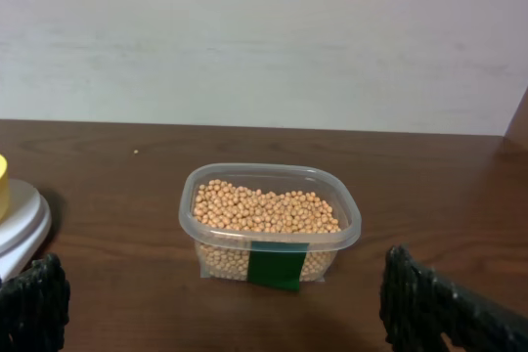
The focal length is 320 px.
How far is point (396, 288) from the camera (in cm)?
8.3
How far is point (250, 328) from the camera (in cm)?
26.0
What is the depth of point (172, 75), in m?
0.575
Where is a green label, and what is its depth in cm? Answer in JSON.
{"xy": [276, 258], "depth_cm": 26.6}
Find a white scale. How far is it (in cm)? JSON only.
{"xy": [2, 249], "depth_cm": 28.7}
